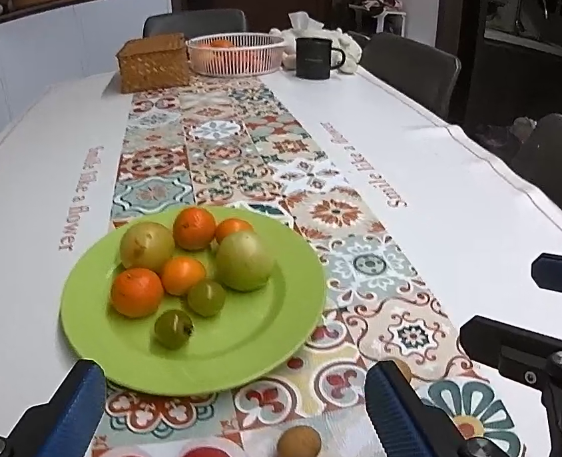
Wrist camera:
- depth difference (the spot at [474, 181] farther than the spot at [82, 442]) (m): 0.46
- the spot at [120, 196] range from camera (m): 0.48
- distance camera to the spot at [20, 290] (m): 0.34
